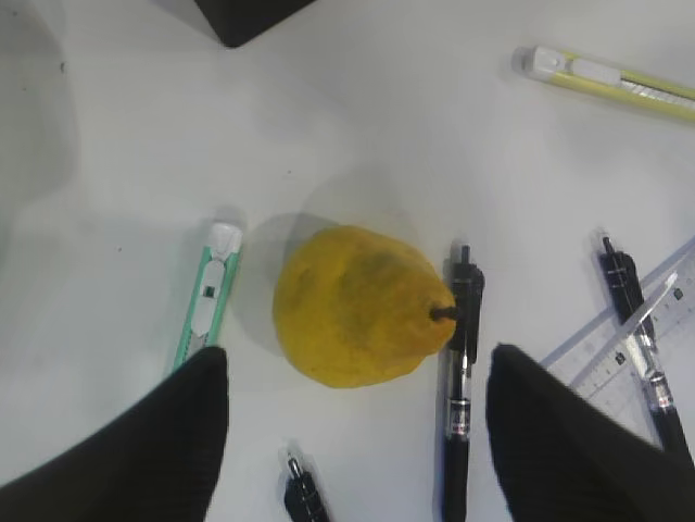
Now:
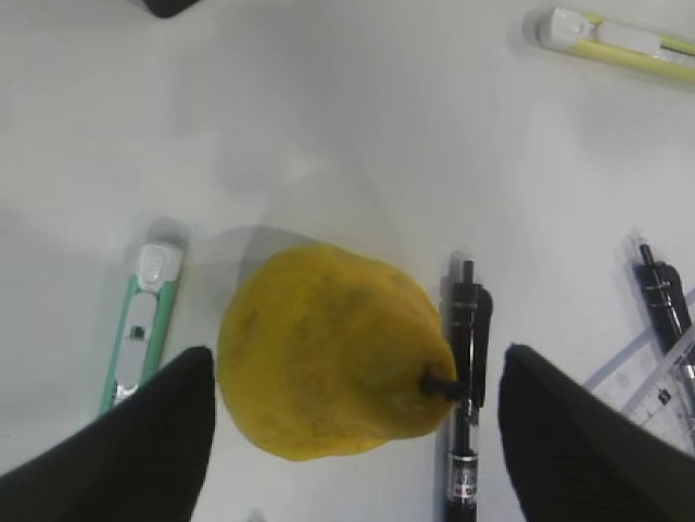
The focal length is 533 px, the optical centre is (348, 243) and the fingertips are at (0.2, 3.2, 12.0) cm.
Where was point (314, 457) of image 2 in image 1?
[349, 383]
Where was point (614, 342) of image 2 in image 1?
[581, 316]
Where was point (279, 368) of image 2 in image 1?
[326, 309]
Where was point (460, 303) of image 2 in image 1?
[458, 280]
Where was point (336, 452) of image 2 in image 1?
[365, 379]
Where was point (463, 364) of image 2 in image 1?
[459, 328]
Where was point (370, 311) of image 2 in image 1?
[393, 266]
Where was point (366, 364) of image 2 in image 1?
[391, 301]
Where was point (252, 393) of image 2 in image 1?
[305, 329]
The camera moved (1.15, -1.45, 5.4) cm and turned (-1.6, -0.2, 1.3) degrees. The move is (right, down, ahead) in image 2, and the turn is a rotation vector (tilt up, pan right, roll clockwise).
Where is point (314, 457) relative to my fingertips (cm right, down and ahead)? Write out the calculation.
Same point in image 1: (349, 383)
Lens distortion: small
With the camera's turn undone = (349, 383) rotated by (1.6, 0.2, -1.3) degrees = (354, 367)
Parallax in y = 367 − 457 = -90 px
Pixels from centre = 367 − 243 = 124 px
Depth = (focal length × move down − pixels from centre × move ahead) / parallax = (533 × (-1.45) − 124 × 5.4) / (-90) = (-772.85 − 669.6) / (-90) = -1442.45 / (-90) = 16.0 cm
Right of the camera = (x − centre x) × depth / focal length = (314 − 348) × 16.0 / 533 = -1.0 cm
Down from the camera = (y − centre y) × depth / focal length = (457 − 243) × 16.0 / 533 = 6.4 cm
From the fingertips = (right, down, depth) − fingertips = (-1.0, 6.4, 16.0) − (0.2, 3.2, 12.0) = (-1.2, 3.2, 4.0) cm
Between the fingers? no
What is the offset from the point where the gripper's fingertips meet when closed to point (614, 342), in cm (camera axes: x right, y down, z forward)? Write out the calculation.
Same point in image 1: (581, 316)
Lens distortion: small
With the camera's turn undone = (581, 316) rotated by (1.6, 0.2, -1.3) degrees = (584, 296)
Parallax in y = 296 − 342 = -46 px
Pixels from centre = 296 − 243 = 53 px
Depth = (focal length × move down − pixels from centre × move ahead) / parallax = (533 × (-1.45) − 53 × 5.4) / (-46) = (-772.85 − 286.2) / (-46) = -1059.05 / (-46) = 23.0 cm
Right of the camera ≈ 11.3 cm
Down from the camera ≈ 4.2 cm
From the fingertips = (right, down, depth) − fingertips = (11.3, 4.2, 23.0) − (0.2, 3.2, 12.0) = (11.1, 1.0, 11.0) cm
Between the fingers? no
